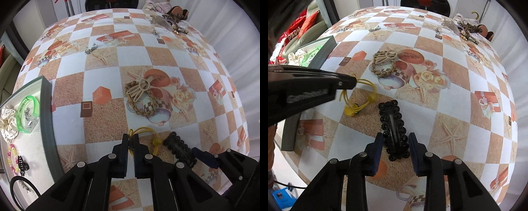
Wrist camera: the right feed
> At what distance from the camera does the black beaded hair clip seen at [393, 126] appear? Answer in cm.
12.4 centimeters
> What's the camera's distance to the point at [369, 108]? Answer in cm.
14.0 centimeters
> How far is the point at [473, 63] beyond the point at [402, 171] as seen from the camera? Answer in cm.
6.2 centimeters
